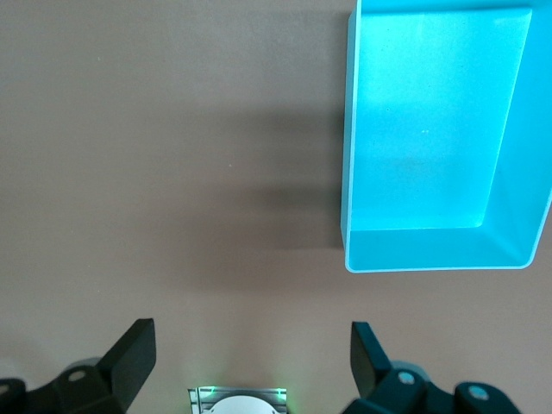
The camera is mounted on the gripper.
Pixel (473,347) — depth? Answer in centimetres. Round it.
61 cm
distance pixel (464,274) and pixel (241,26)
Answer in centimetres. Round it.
51 cm
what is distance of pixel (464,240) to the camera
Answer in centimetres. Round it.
48 cm
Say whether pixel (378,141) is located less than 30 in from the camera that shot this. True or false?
True
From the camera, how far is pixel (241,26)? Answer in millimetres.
411 mm
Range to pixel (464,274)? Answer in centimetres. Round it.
55 cm
